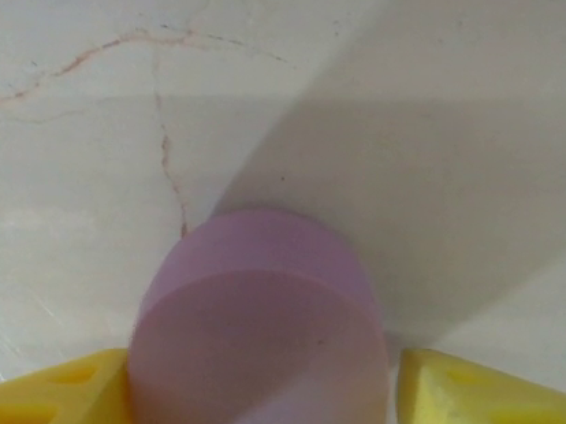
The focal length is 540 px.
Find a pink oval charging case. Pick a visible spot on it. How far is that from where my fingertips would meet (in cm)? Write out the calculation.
Where the fingertips would meet: pixel (271, 376), depth ≈ 9.4 cm
Pink oval charging case: pixel (259, 356), depth ≈ 7.7 cm
Ahead = object depth − fingertip depth = 7.7 − 9.4 = -1.7 cm
Right of the fingertips ≈ -0.2 cm
Down from the fingertips ≈ -0.9 cm
Distance = √(ahead² + right² + down²) = √((-1.7)² + (-0.2)² + (-0.9)²) = 1.9 cm
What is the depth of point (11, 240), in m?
0.100
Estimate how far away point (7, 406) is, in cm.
7.1
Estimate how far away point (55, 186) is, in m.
0.095
